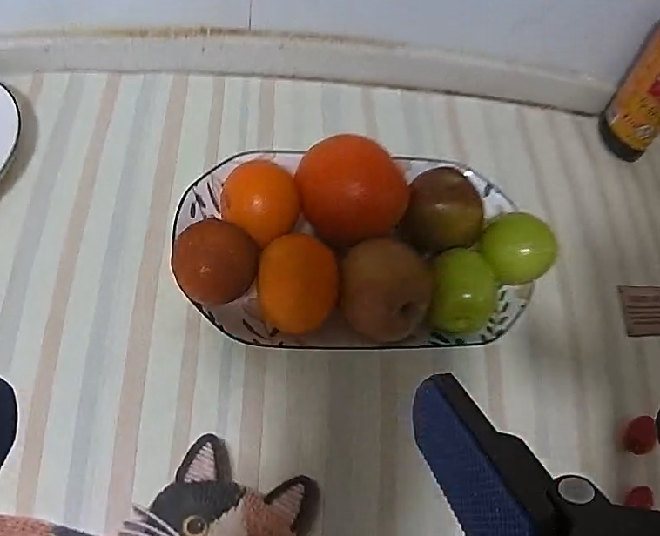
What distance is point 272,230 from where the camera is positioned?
0.351 meters

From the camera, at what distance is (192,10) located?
0.415m

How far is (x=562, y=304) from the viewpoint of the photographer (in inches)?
16.87

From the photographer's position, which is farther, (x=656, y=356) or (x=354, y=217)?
(x=656, y=356)

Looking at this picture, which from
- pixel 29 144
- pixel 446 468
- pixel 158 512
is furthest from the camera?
pixel 29 144

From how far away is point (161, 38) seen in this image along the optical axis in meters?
0.428

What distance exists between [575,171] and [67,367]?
490mm

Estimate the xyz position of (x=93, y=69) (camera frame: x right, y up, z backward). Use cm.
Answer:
(-21.8, 18.9, -44.4)

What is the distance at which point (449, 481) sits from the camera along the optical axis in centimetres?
10.5

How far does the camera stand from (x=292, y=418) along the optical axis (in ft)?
1.154

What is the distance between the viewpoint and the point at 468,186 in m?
0.381

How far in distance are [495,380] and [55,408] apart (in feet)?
1.044

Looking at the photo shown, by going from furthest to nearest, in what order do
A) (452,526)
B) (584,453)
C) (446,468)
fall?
(584,453) → (452,526) → (446,468)

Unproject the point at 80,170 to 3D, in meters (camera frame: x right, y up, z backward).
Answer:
(-0.205, 0.081, -0.403)

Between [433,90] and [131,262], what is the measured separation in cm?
33.2

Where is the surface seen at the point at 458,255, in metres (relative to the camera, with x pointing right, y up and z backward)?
(0.089, 0.008, -0.364)

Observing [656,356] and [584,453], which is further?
[656,356]

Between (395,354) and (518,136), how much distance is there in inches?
10.46

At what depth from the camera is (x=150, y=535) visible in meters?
0.300

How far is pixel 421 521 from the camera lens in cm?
33.5

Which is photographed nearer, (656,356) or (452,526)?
(452,526)

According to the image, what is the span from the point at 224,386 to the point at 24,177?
0.244 meters

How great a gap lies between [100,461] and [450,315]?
0.250 metres
